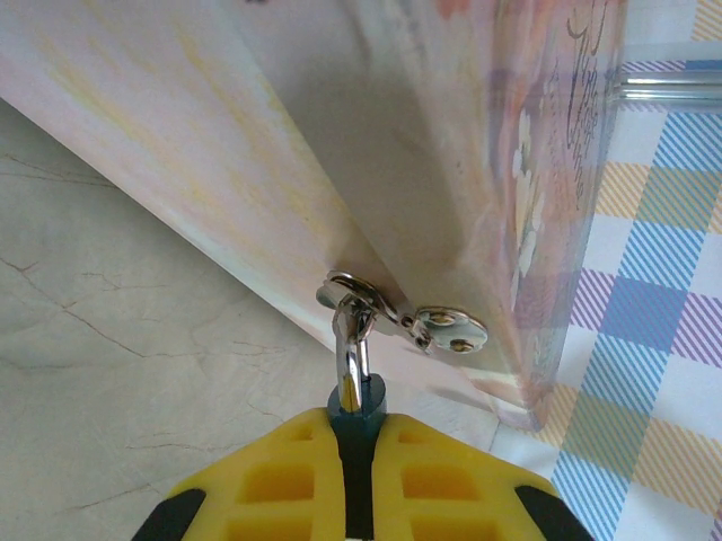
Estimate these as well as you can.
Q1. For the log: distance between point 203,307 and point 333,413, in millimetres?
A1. 85 mm

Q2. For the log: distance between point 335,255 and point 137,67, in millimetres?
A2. 46 mm

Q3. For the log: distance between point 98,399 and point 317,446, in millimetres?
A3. 90 mm

